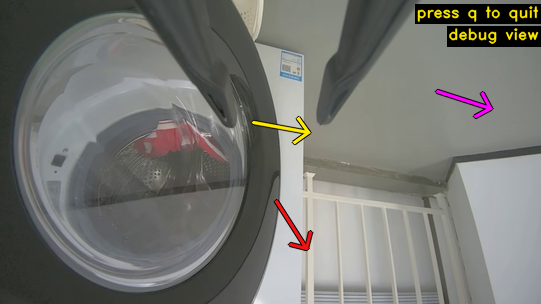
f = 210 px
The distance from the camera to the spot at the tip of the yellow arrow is 925 mm.
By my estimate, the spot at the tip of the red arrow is 973 mm from the camera.
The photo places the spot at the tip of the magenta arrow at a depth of 679 mm.
